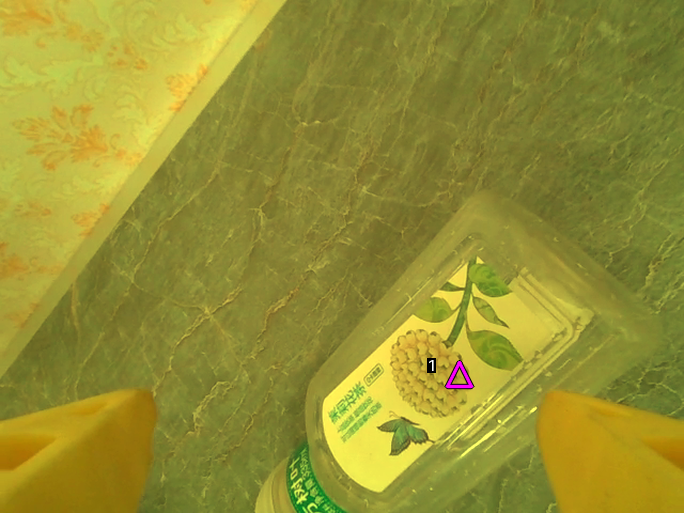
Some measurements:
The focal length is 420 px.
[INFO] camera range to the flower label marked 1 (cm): 10.5
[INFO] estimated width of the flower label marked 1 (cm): 2.9
